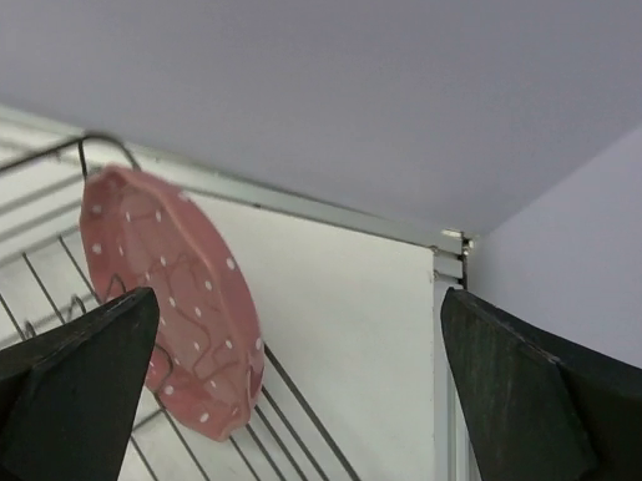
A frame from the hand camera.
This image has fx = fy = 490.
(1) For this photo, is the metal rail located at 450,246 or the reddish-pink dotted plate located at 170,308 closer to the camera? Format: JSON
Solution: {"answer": "reddish-pink dotted plate"}
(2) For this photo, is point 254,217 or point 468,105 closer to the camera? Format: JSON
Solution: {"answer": "point 468,105"}
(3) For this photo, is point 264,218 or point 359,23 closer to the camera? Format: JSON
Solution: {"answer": "point 359,23"}
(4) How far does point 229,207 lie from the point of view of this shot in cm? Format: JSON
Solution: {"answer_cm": 48.7}
